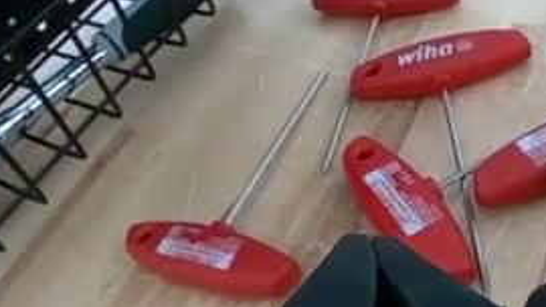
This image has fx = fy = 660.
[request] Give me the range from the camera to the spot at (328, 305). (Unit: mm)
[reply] About 77 millimetres.
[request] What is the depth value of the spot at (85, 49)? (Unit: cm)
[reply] About 34.5 centimetres.
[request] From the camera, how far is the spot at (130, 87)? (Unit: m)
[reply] About 0.366 metres.
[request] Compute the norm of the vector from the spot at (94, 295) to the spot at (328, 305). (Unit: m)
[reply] About 0.215 metres.
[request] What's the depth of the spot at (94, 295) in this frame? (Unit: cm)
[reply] About 27.3 centimetres.
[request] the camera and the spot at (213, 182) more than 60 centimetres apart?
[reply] No.
